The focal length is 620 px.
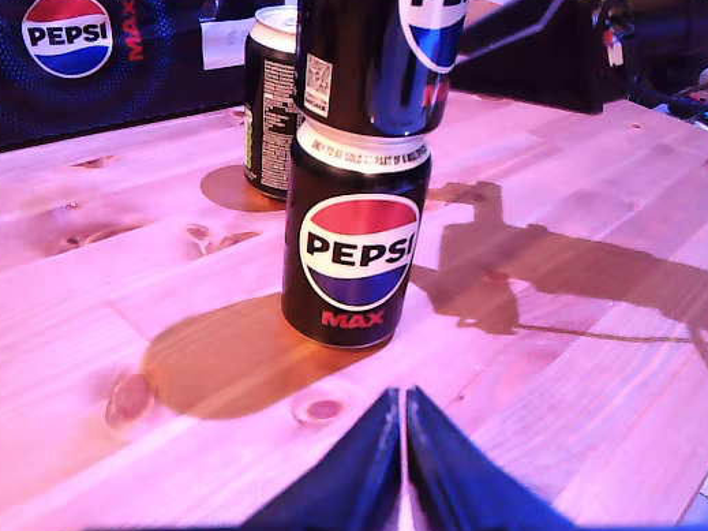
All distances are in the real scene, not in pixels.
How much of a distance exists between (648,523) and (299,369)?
0.169 meters

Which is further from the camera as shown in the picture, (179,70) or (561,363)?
(179,70)

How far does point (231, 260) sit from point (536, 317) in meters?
0.184

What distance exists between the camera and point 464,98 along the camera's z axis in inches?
25.62

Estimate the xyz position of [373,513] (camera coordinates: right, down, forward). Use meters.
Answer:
(0.003, 0.037, 0.091)

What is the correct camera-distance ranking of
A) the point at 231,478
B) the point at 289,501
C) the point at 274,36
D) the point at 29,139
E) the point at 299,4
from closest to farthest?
1. the point at 289,501
2. the point at 299,4
3. the point at 231,478
4. the point at 274,36
5. the point at 29,139

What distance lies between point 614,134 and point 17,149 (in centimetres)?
53.4

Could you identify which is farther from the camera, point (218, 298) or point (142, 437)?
point (218, 298)

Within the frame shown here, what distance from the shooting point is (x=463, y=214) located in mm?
450

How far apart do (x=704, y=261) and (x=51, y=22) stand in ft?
1.578

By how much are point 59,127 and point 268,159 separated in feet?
0.534

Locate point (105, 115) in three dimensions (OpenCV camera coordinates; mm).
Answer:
(-186, -113, 476)

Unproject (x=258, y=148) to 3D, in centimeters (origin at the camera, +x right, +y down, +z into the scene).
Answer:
(-6.3, -7.8, 41.3)

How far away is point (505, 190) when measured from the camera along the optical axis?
0.489m

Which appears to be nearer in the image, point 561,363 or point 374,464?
point 374,464

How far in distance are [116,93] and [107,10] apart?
0.190 feet

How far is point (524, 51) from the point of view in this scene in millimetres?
309

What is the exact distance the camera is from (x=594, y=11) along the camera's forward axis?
0.997ft

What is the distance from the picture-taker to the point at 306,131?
257mm

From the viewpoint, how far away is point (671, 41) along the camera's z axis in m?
0.302

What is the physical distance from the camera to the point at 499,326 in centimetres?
34.9

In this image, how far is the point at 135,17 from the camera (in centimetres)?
46.0

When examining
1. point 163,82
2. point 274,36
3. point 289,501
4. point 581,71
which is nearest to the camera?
point 289,501
